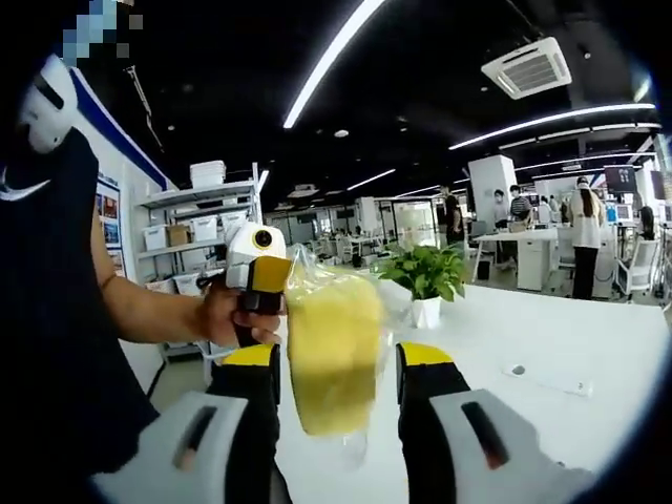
Could you tell me how far apart the white pot at (425, 313) and pixel (204, 225) really are in m? A rough figure will do.
2.1 m.
What's the distance to the white pot at (425, 313) from the camera position in m? A rough figure will do.
0.8 m.
Roughly how far is pixel (432, 173) from pixel (525, 285) in the actual scene in m? A rough figure will do.
4.2 m.
Pick the farther one: pixel (525, 285) or pixel (380, 116).
Pixel (380, 116).
Could you check which is nearer to the camera, pixel (432, 173) or pixel (197, 355)?
Pixel (197, 355).
